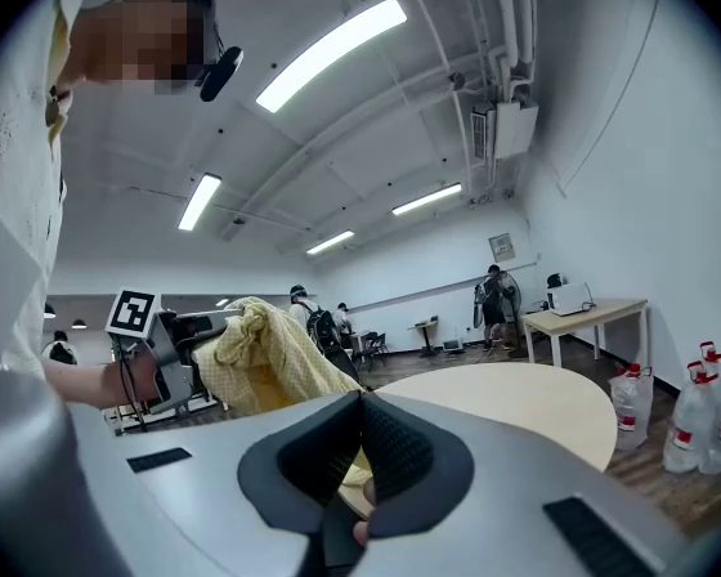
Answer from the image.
Taking depth into account, pixel [309, 260] and pixel [206, 251] are 3.66m apart.
By my estimate, pixel [309, 260] is 7.16m from the camera.
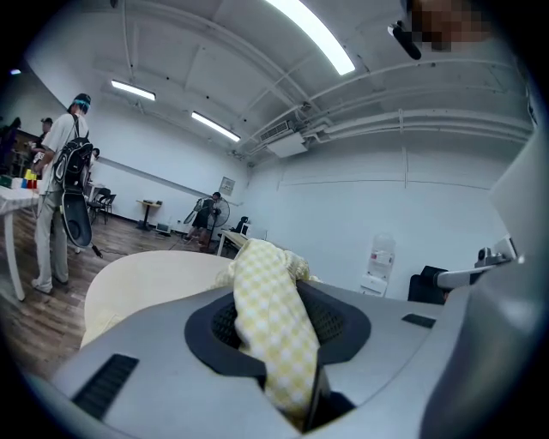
Taking depth into account, pixel [360, 120] and pixel [325, 262] are 2.47m apart.
By my estimate, pixel [316, 171] is 2.93m from the camera.
